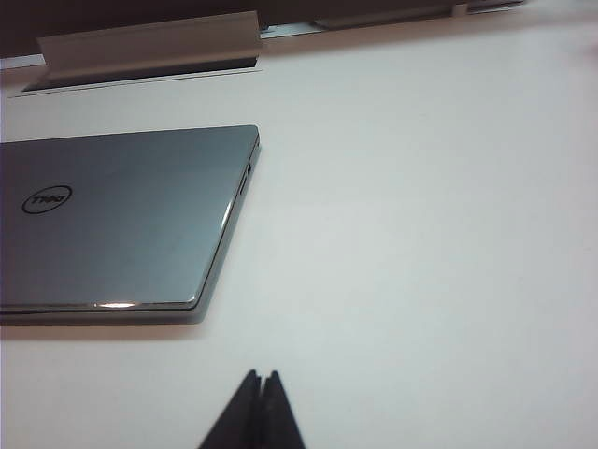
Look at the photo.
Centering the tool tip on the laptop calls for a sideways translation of 13.6cm left.
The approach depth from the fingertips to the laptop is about 21.1cm.
